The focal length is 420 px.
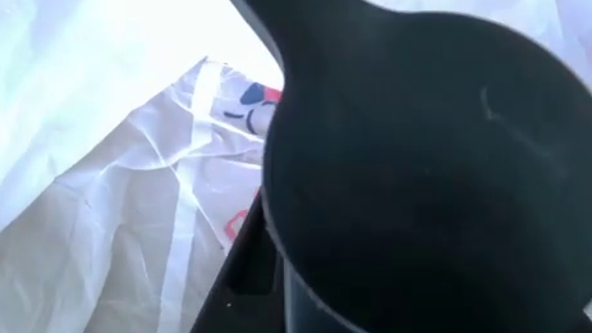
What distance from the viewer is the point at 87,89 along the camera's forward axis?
0.581ft

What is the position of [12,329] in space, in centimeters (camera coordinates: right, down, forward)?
(-11.3, 6.5, 17.1)

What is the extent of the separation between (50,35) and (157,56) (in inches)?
1.53

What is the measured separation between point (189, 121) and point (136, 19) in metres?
0.047

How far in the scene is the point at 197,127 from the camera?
0.198 metres

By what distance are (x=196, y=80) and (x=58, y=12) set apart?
0.185 feet

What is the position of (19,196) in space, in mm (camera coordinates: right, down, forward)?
(-112, 12, 176)

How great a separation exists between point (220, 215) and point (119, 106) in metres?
0.063

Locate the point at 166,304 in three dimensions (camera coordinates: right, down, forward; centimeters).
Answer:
(-5.2, 5.6, 17.2)

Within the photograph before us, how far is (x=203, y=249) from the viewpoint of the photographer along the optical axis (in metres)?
0.181

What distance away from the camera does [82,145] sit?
18.3cm

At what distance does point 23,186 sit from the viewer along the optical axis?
176 mm

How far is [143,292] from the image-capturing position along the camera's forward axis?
17.3 cm

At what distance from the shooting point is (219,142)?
196 millimetres

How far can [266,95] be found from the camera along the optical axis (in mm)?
199

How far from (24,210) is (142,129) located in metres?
0.057

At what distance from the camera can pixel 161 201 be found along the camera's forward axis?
18.6 cm

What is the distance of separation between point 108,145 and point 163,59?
44 millimetres
